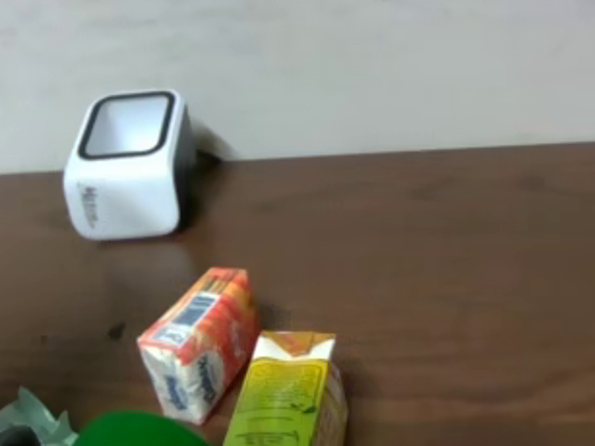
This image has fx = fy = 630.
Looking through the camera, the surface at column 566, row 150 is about 57.0 centimeters away.
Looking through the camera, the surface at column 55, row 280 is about 48.2 centimeters away.
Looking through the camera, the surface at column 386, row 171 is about 57.5 centimeters away.
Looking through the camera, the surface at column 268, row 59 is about 58.7 centimeters away.
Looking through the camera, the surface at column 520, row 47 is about 54.6 centimeters away.
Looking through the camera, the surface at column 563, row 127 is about 57.5 centimeters away.
